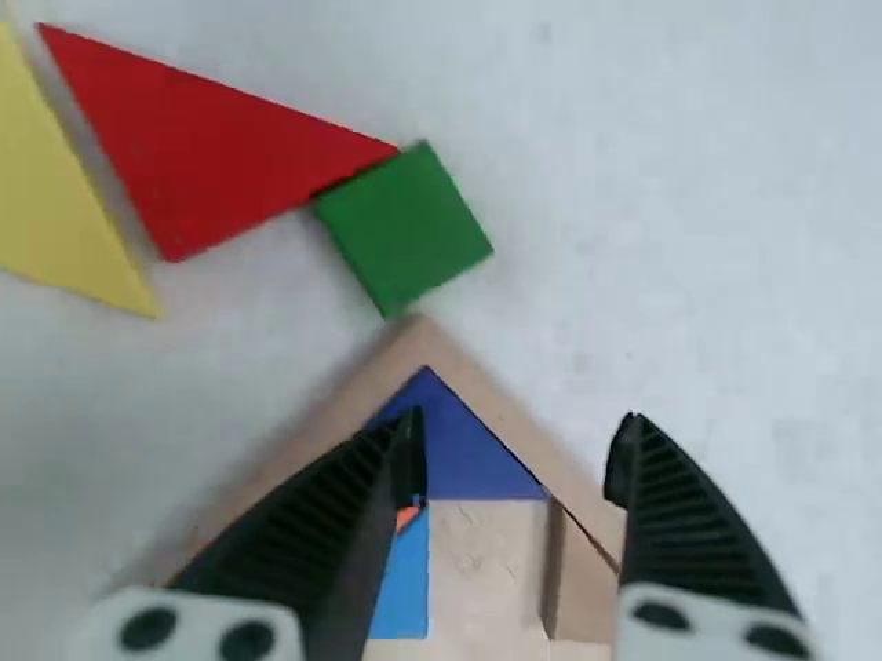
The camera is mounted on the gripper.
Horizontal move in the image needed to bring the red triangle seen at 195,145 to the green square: right.
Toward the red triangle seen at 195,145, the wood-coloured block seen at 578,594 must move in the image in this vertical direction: up.
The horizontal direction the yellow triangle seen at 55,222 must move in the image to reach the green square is right.
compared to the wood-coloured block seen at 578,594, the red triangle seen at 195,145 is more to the left in this shot.
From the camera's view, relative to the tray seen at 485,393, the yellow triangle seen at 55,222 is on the left.
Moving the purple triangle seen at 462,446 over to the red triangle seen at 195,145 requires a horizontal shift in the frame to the left.
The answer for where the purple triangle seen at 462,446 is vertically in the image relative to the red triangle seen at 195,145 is down.
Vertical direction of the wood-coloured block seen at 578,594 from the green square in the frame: down
